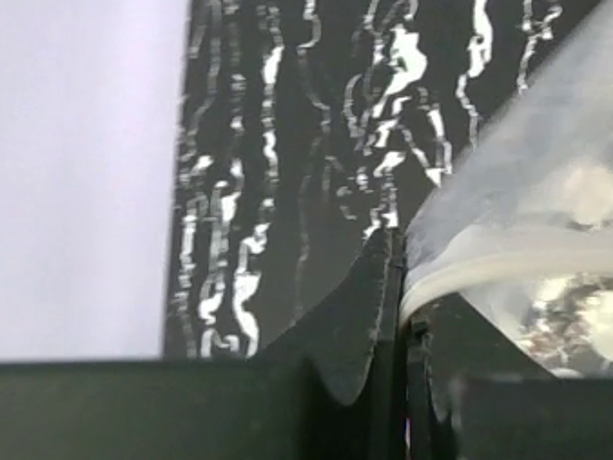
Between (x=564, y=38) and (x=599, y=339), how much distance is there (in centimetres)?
15.7

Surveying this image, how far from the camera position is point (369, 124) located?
0.442 metres

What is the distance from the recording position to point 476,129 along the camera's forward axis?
38.3 cm

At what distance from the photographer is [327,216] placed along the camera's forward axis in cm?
46.6

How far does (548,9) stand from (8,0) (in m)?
0.399

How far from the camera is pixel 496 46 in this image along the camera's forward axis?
376 millimetres

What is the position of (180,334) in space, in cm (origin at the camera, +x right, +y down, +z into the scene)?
(-9.5, 7.9, 57.7)

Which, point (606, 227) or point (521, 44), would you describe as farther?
point (521, 44)

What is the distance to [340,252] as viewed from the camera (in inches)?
17.97

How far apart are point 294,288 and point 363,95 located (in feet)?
0.451

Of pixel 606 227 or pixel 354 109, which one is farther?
pixel 354 109

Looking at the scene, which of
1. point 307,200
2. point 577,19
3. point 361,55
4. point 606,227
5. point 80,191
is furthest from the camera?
point 80,191

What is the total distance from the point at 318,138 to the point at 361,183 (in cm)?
5.2

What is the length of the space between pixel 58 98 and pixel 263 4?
0.586ft

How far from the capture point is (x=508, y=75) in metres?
0.369

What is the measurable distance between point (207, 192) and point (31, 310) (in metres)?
0.158

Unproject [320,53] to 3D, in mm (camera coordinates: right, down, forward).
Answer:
(9, -120, 477)

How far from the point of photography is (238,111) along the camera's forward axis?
538 millimetres

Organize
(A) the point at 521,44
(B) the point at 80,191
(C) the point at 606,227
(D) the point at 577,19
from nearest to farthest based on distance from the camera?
(C) the point at 606,227
(D) the point at 577,19
(A) the point at 521,44
(B) the point at 80,191

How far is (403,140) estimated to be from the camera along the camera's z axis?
422 millimetres

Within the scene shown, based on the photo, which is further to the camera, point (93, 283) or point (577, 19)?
point (93, 283)

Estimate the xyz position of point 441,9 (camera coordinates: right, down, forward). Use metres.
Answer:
(0.080, -0.131, 0.404)

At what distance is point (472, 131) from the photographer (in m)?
0.385
